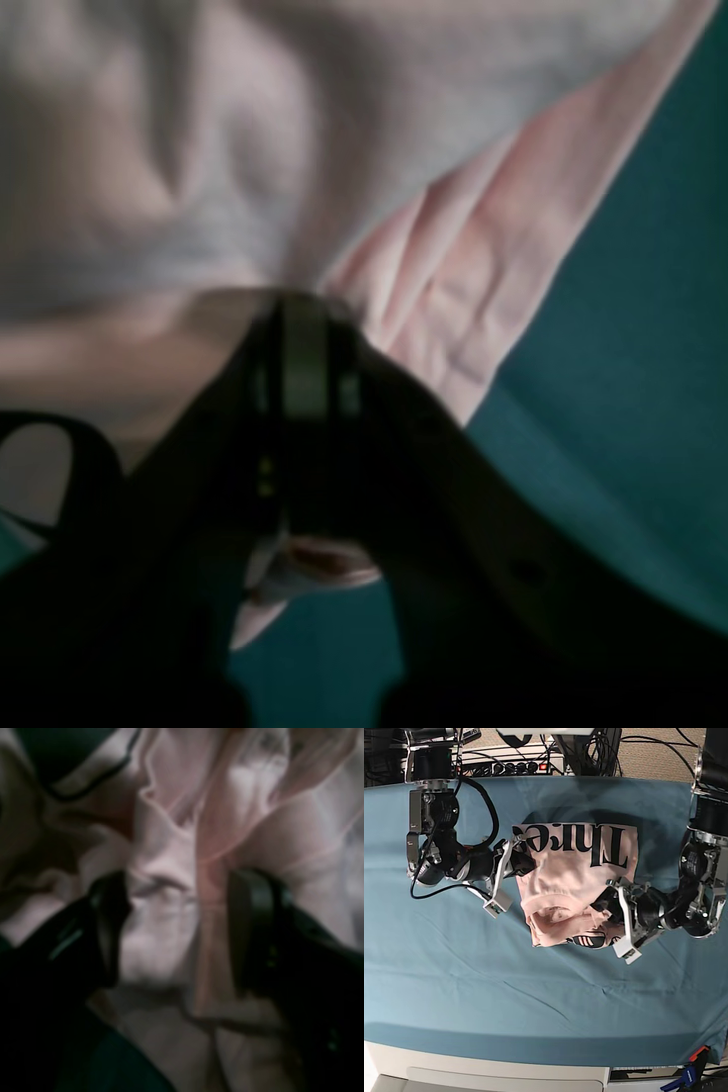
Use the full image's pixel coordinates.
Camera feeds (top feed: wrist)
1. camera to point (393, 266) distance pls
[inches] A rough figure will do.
4 inches.
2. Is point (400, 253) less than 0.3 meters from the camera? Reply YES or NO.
YES.
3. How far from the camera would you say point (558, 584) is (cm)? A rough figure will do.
6 centimeters.
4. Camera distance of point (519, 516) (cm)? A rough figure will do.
7 centimeters.
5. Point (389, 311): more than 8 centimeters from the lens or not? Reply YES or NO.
YES.
